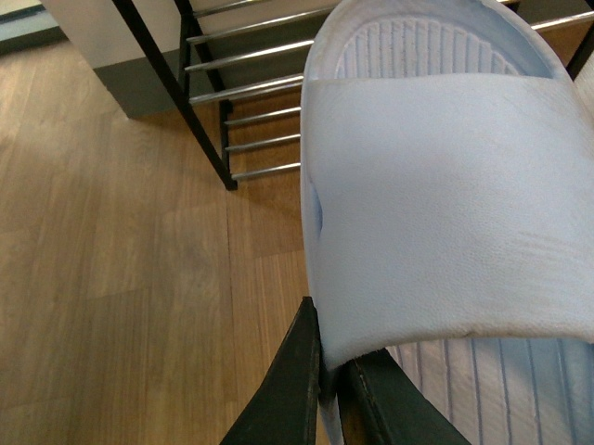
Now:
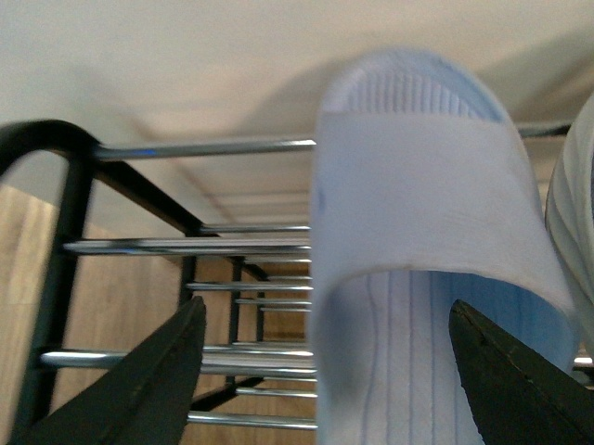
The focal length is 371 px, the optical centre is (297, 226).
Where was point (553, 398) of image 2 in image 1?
on the gripper
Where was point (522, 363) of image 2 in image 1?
on the gripper
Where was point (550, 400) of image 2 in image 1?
on the gripper
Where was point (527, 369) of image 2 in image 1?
on the gripper
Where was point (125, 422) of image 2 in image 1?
on the gripper
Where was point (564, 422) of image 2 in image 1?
on the gripper
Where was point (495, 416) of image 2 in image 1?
on the gripper
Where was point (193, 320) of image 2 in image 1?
on the gripper
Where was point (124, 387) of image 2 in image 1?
on the gripper
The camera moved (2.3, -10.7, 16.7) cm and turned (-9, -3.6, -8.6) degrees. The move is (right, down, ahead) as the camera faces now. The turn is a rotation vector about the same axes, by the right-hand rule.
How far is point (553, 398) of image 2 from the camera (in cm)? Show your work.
Match in image 1: it moves with the camera, so can't triangulate
Depth: about 6.6 cm
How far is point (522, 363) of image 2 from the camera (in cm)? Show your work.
Match in image 1: it moves with the camera, so can't triangulate
Depth: about 7.4 cm
